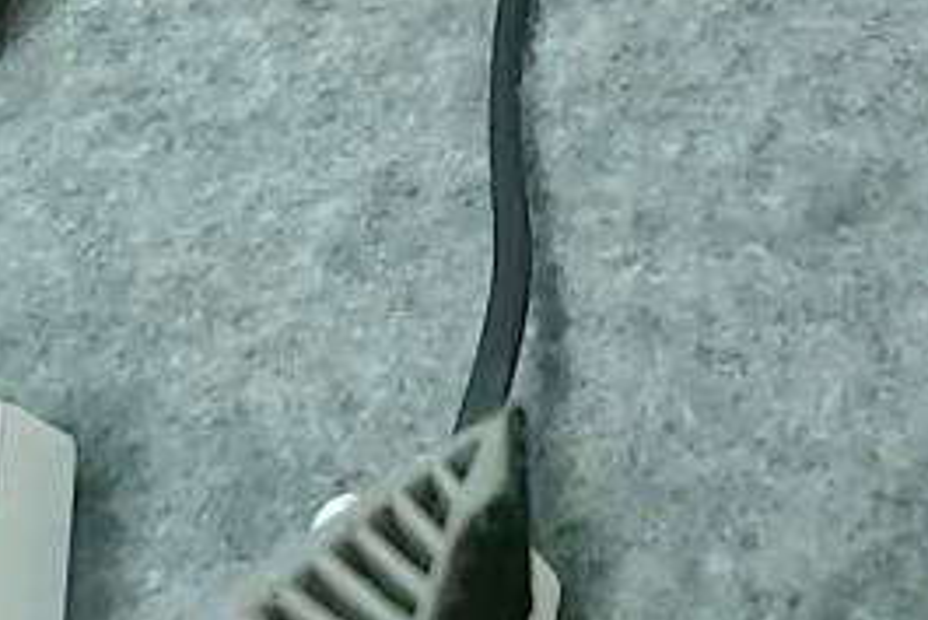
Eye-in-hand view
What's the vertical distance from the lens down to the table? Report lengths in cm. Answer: 17.7 centimeters
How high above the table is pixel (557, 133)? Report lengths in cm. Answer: 0.0 centimeters
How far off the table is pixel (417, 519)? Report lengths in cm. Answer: 8.2 centimeters
